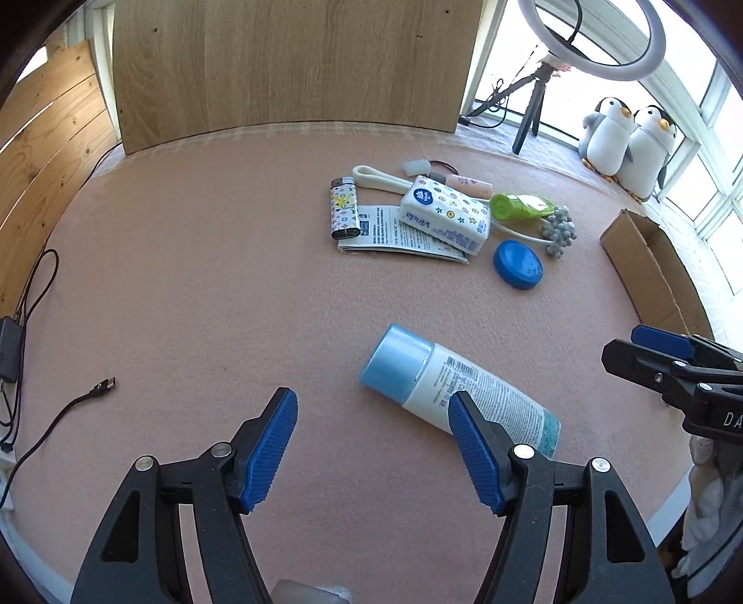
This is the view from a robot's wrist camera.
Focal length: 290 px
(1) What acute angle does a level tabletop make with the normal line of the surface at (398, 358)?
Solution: Approx. 79 degrees.
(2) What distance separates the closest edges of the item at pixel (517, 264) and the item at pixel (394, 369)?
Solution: Approx. 11.3 centimeters.
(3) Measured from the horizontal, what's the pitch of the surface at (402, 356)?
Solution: Approx. 7 degrees.
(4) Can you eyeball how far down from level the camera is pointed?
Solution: Approx. 58 degrees.
